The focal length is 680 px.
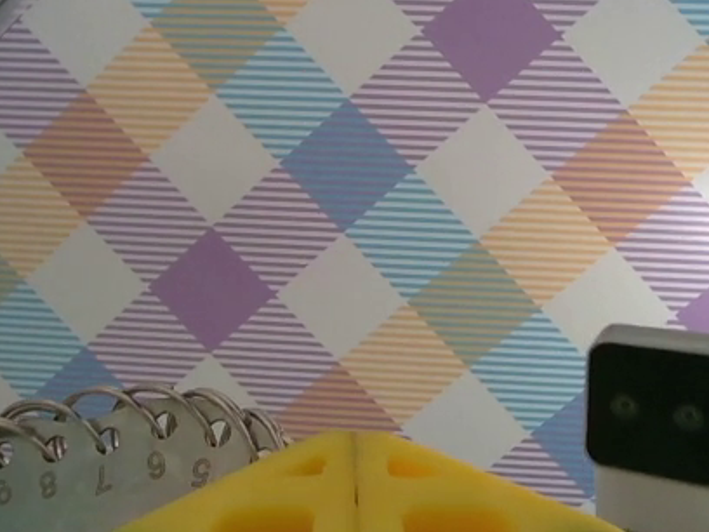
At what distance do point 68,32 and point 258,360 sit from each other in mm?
358

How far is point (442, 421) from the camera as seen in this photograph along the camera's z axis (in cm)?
67.3

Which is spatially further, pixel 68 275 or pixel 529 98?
pixel 68 275

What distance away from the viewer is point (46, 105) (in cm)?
63.1

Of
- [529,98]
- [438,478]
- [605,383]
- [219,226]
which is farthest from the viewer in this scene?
[219,226]

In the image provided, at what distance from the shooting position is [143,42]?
2.016 feet

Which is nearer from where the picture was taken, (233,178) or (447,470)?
(447,470)

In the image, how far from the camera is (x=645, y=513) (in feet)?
0.698

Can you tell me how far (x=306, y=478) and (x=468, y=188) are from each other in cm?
56.5

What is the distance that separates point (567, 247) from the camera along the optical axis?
24.80 inches

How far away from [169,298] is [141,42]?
9.54 inches

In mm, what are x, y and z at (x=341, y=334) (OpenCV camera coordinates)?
(-12, 64, 660)

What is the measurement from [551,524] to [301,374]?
2.008 ft

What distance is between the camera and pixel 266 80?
61.5 centimetres

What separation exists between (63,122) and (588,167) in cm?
49.0

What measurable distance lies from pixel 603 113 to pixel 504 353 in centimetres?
23.9

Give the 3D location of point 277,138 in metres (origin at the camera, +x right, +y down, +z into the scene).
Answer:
(-0.072, -0.119, 0.626)

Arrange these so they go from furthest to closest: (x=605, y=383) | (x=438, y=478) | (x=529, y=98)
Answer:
(x=529, y=98)
(x=605, y=383)
(x=438, y=478)

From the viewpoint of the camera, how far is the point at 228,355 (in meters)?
0.671

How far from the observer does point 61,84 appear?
626 mm

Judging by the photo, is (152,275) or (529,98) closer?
(529,98)

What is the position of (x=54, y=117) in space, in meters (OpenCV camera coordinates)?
(-0.284, -0.141, 0.633)

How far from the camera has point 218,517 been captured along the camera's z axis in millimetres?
72
